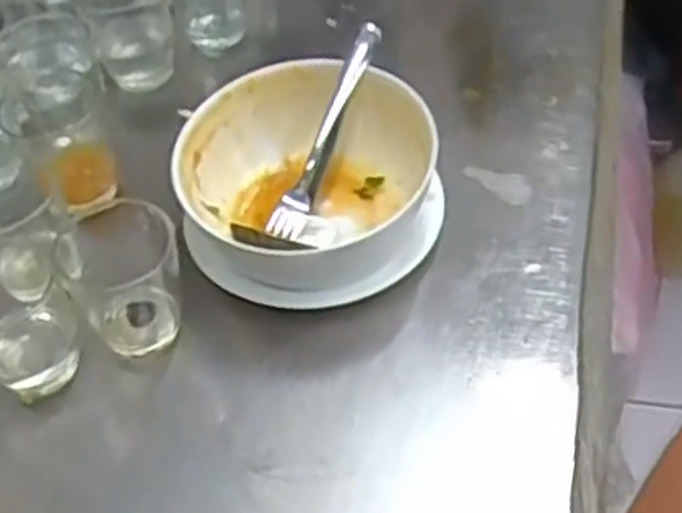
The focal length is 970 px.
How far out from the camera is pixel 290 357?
0.679 m

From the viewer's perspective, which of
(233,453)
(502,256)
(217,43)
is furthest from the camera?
(217,43)

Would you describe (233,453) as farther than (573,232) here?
No

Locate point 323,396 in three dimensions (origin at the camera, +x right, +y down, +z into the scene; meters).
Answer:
(-0.012, 0.096, 0.659)

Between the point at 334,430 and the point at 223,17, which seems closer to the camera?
the point at 334,430

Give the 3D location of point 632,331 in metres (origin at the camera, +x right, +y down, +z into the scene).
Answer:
(0.305, 0.078, 1.013)

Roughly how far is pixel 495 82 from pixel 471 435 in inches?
13.36

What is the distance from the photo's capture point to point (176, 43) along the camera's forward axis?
0.877 metres

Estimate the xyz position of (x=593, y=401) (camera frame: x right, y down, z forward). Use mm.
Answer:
(160, 92, 611)

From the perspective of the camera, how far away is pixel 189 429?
0.632m

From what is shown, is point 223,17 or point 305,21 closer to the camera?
point 223,17

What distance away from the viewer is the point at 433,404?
2.097ft

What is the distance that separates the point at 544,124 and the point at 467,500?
35.4 centimetres

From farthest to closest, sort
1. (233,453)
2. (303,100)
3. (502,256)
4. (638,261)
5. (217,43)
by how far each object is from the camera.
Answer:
(638,261), (217,43), (303,100), (502,256), (233,453)

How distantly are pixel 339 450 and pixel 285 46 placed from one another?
1.856ft

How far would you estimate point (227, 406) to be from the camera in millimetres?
648

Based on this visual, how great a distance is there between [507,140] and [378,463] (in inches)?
12.18

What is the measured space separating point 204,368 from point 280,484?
0.118m

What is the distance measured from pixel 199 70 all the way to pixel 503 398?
45.4cm

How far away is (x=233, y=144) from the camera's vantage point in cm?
74.0

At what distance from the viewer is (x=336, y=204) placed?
75.1 cm

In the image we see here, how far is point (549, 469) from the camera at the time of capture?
0.589 metres

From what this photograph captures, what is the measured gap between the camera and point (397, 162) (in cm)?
72.7
